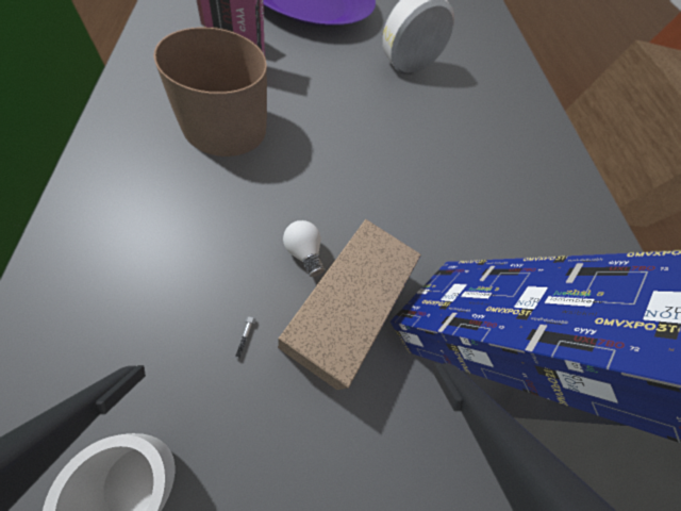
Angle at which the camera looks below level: 61°
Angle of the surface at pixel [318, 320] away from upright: 90°
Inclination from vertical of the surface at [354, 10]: 65°
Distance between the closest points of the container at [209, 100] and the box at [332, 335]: 13.6cm
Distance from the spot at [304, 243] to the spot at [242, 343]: 8.5cm
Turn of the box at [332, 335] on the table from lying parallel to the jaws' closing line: 58°
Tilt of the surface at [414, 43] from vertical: 0°
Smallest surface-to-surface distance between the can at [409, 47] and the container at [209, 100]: 18.0cm
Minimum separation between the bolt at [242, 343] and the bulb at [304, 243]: 5.1cm
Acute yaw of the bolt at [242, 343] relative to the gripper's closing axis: 78°
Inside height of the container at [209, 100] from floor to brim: 6.4cm
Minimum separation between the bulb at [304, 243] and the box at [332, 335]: 0.5cm
